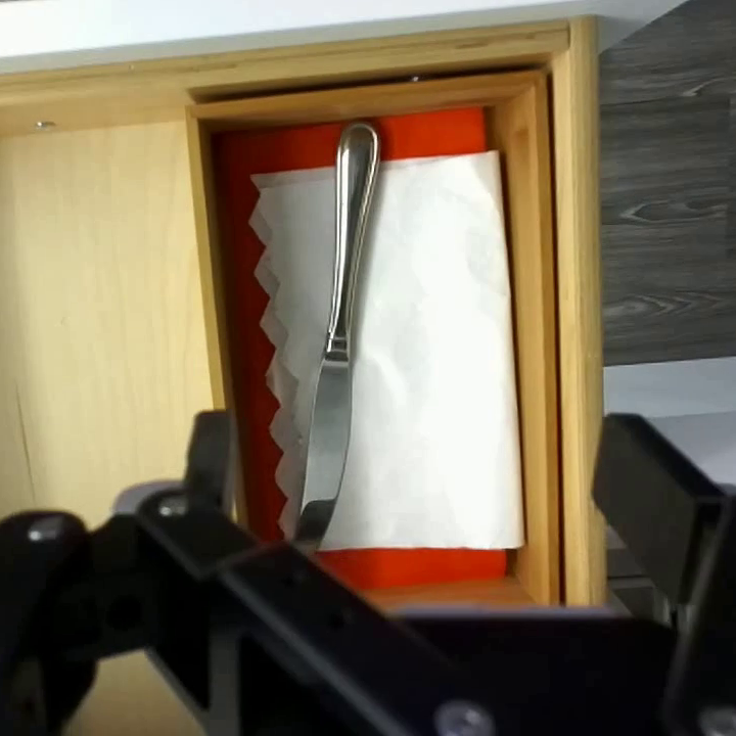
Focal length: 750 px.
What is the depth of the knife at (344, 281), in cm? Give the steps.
True span: about 21.7 cm
Edges: (315, 545), (362, 122)
Span in the image = sqrt((362 - 315)^2 + (545 - 122)^2) = 426 px
Depth = focal length * true span / span in the image = 750 * 21.7 / 426 = 38.2 cm
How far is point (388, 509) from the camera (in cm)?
39.3
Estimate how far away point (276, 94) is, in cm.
32.9
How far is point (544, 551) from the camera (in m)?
0.361
